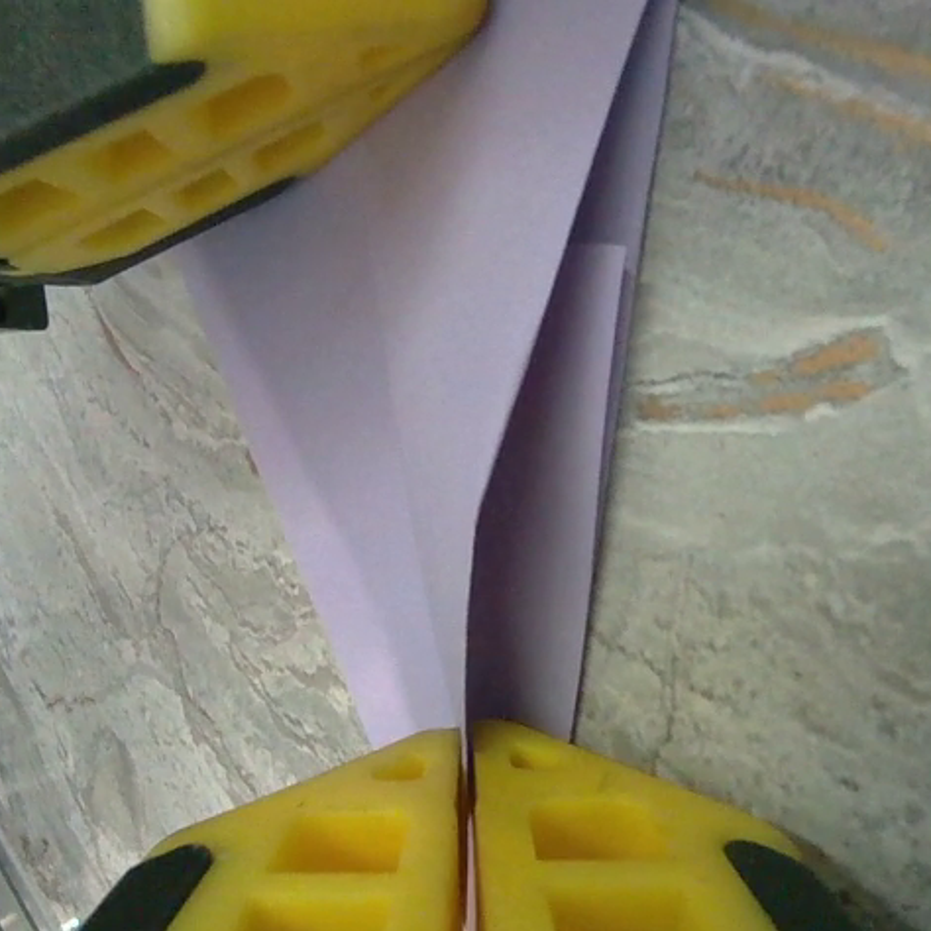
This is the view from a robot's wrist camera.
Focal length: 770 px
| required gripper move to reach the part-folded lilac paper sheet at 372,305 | Left by 1 centimeter, then up by 5 centimeters, then forward by 3 centimeters. |
